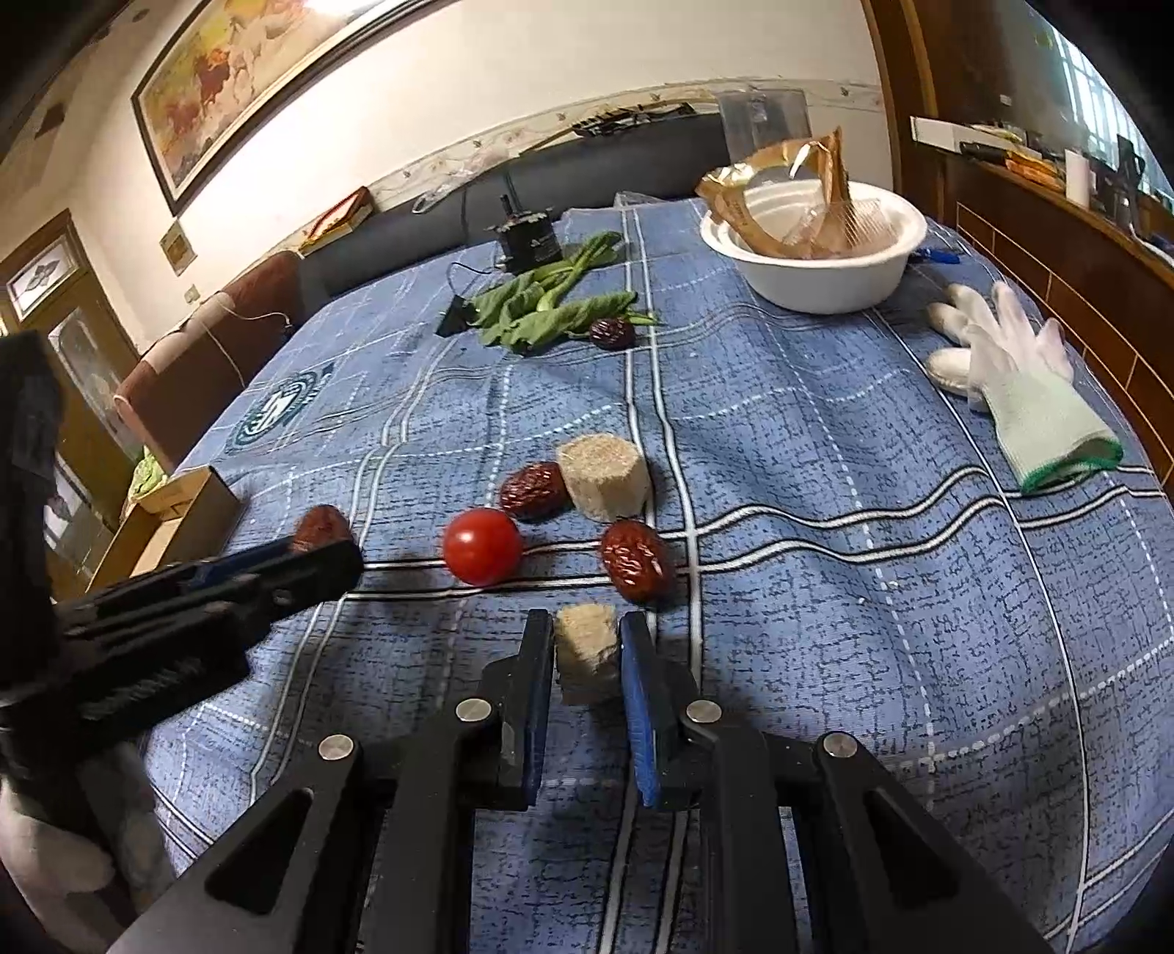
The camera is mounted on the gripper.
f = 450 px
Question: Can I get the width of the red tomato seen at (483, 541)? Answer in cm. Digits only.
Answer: 2.9

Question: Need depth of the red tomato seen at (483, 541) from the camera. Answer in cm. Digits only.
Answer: 15.2

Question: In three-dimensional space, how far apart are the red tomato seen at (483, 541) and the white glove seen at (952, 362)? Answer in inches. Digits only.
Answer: 8.6

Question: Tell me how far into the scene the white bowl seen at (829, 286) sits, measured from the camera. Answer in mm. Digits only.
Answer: 193

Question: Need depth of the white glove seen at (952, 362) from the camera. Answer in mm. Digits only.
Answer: 147

